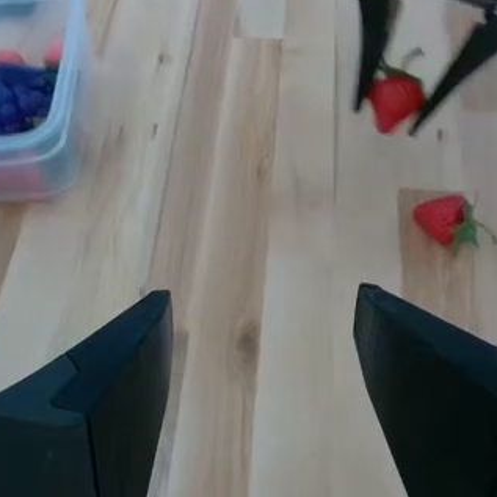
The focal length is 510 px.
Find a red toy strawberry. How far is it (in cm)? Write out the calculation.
Location: (394, 96)
Endpoints: (370, 93), (422, 90)
Size in the image = √((422 - 370)² + (93 - 90)²) = 52 px
Physical size ≈ 3.0 cm
Distance = focal length × physical size / size in the image = 510 × 3.0 / 52 = 29.4 cm
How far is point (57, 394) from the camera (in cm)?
6.2
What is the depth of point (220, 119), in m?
0.398
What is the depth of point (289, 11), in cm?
45.2
